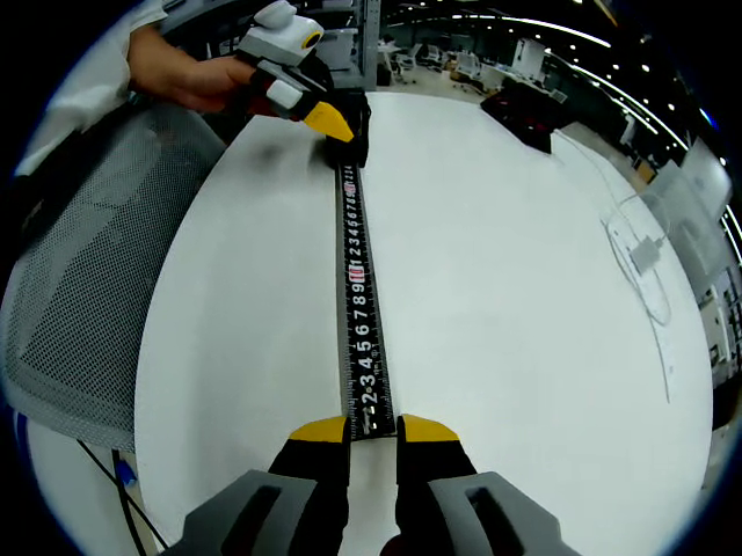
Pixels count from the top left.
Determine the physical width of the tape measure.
approximately 0.024 metres
